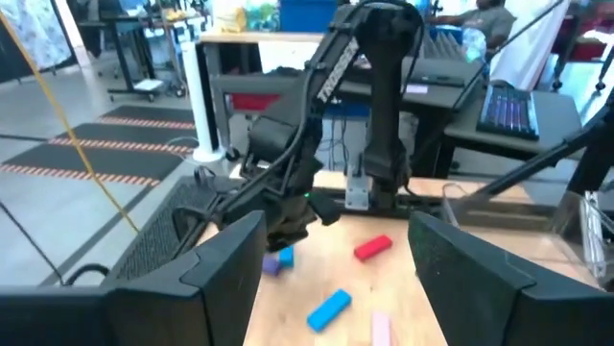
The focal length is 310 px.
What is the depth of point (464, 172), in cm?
242.9
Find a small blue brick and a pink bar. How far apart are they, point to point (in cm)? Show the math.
Small blue brick: pixel (331, 308), depth ~ 46.5 cm
Pink bar: pixel (382, 323), depth ~ 44.5 cm
Difference in the image plane ~ 7.3 cm
Depth difference = 46.5 - 44.5 = 2.0 cm
Distance = sqrt(difference in the image plane**2 + depth difference**2) = sqrt(7.3**2 + 2.0**2) = 7.6 cm
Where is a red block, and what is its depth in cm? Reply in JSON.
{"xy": [380, 243], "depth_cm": 58.7}
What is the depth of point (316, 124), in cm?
34.9
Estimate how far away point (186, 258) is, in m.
0.072
